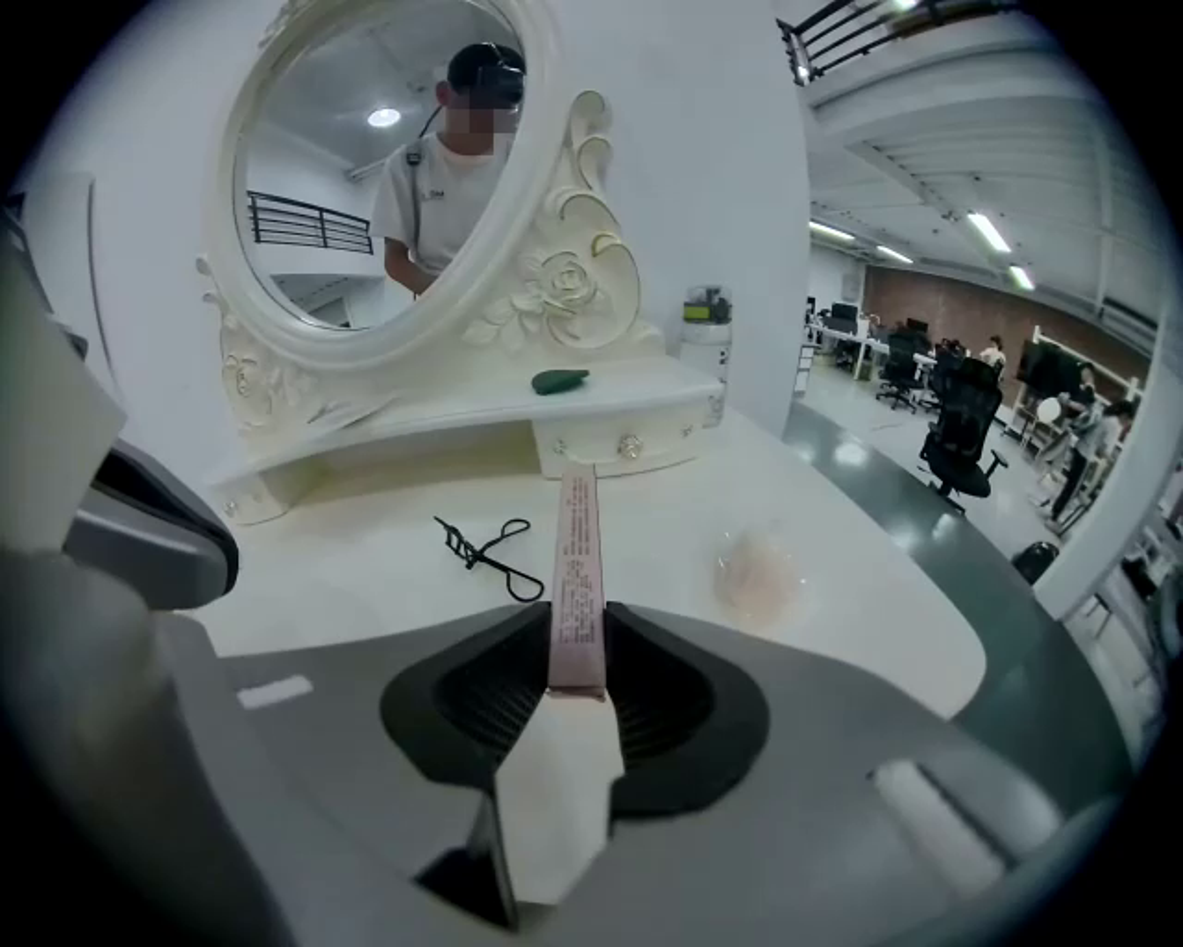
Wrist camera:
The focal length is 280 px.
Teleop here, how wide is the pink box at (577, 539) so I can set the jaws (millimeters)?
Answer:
21 mm
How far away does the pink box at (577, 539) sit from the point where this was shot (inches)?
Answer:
5.0 in
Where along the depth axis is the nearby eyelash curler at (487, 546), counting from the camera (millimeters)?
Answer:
213 mm
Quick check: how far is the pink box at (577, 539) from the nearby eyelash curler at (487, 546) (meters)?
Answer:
0.117 m
